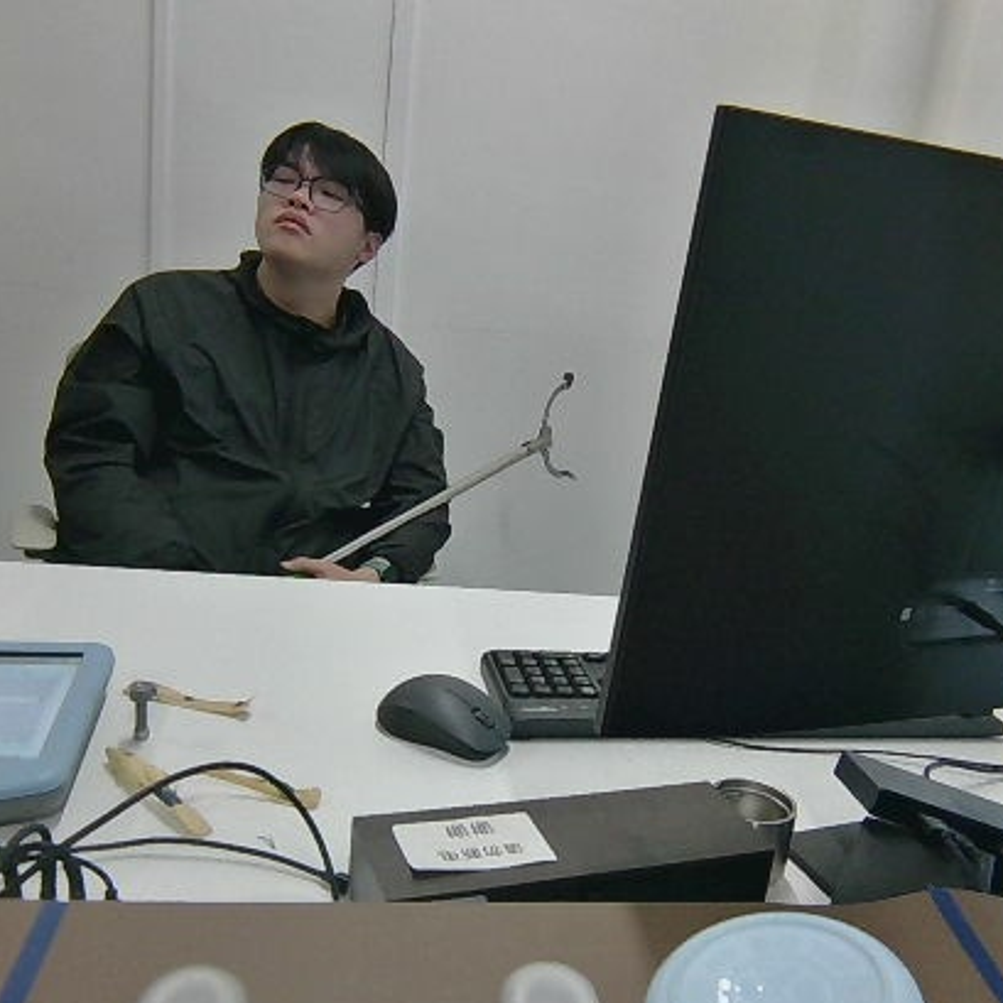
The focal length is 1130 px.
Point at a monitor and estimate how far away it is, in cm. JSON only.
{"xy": [930, 342], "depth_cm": 57.1}
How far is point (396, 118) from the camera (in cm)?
214.8
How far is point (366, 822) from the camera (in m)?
0.621
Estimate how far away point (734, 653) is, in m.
0.608
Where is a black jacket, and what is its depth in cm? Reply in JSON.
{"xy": [229, 435], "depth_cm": 157.1}
